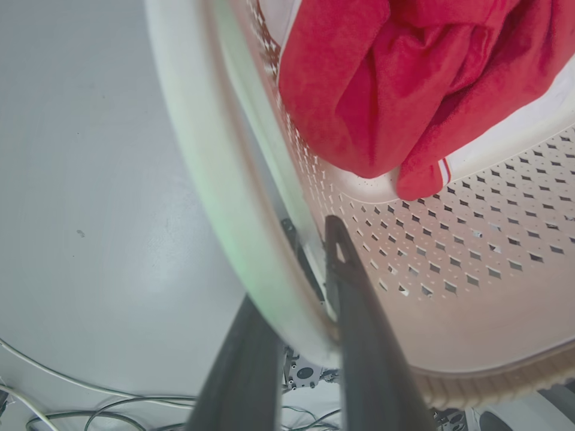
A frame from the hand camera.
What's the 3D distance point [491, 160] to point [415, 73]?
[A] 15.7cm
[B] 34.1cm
[A]
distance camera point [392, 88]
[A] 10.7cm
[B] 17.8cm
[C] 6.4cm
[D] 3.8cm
[B]
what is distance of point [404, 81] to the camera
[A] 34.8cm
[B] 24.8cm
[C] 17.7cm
[C]
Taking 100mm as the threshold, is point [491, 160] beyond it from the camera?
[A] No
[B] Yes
[B]
